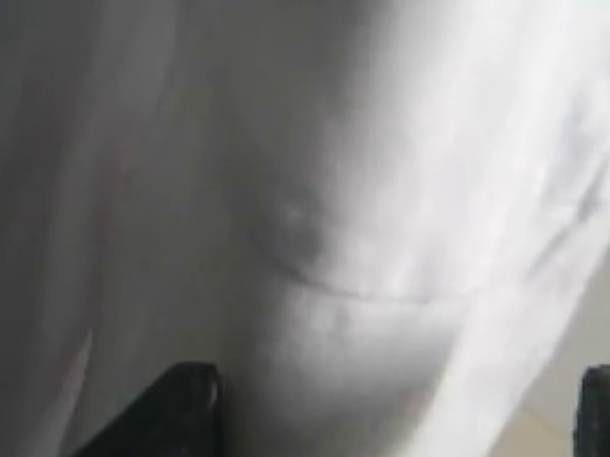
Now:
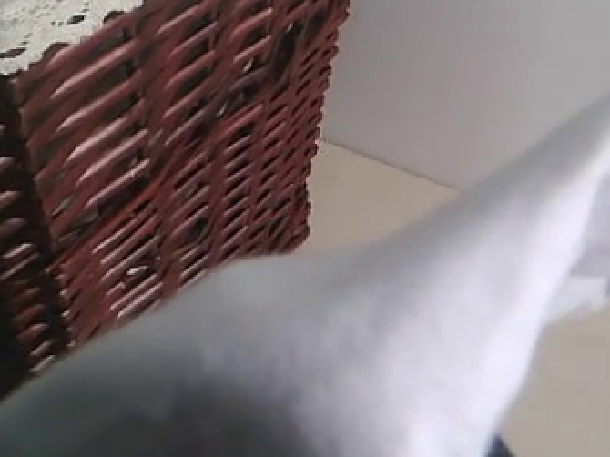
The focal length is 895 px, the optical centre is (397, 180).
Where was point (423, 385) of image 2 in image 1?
moved
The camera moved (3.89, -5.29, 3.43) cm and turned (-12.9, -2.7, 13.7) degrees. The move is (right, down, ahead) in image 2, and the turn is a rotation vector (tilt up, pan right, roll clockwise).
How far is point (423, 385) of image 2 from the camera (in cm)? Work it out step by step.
Match in image 1: it moved, so can't triangulate
Estimated depth ~ 9.3 cm
